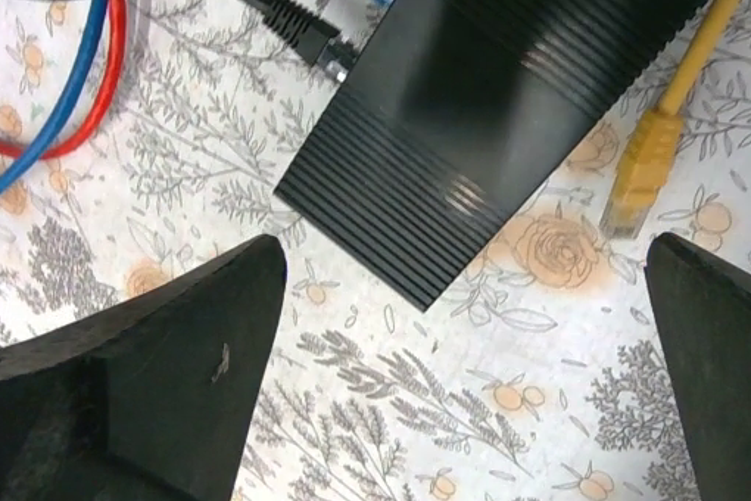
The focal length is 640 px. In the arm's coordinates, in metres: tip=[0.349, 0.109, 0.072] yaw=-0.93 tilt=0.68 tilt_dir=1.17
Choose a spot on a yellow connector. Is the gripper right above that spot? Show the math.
Yellow connector: at (647, 161)
Spot straight below the gripper: (522, 191)
Error right in the picture ≈ 0.033 m
Error up in the picture ≈ 0.009 m
Picture right, in the arm's axes = (cos(yaw), sin(yaw)) = (cos(-0.93), sin(-0.93)) = (0.598, -0.802)
Picture up, in the arm's axes = (-sin(yaw), cos(yaw)) = (0.802, 0.598)
Move = error right × picture right + error up × picture up = 0.033 × (0.598, -0.802) + 0.009 × (0.802, 0.598) = (0.027, -0.021) m
New position = tip + move = (0.349, 0.109) + (0.027, -0.021) = (0.376, 0.088) m
Length of the move = √(0.027² + (-0.021)²) = 0.034 m
Lined up (within 0.02 m)? 0.034 ≥ 0.02, so no
